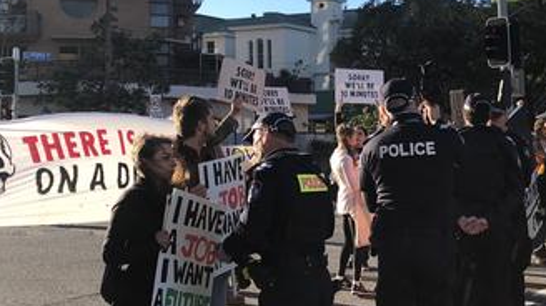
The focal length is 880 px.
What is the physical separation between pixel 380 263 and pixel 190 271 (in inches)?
41.2

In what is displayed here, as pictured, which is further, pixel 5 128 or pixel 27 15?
pixel 27 15

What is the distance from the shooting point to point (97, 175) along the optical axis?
6804 millimetres

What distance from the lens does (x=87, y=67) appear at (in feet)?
138

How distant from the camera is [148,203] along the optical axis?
15.3ft

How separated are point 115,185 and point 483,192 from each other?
2778mm

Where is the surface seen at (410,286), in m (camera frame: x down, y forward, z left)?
(0.74, 4.88, -0.76)

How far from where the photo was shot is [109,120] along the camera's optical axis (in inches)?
267

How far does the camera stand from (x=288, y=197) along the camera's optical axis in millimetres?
4434

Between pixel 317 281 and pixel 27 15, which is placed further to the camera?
pixel 27 15

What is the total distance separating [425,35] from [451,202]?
1157 inches

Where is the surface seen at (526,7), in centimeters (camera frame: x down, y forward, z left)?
(-584, 3454, -1017)

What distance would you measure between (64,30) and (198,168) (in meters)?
46.3

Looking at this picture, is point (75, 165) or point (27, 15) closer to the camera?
point (75, 165)

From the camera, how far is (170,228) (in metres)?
4.74

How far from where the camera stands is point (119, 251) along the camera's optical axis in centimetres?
460

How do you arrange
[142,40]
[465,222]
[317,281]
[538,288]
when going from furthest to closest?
[142,40] > [538,288] > [465,222] > [317,281]

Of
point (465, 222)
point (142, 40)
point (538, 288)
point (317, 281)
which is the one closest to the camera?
point (317, 281)

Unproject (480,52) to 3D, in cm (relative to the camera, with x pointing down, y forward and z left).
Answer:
(-387, 3335, -796)

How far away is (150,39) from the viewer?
46.2 metres

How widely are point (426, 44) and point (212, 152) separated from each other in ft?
92.3

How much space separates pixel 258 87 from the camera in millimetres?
10537

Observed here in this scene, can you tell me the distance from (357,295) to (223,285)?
12.2 ft
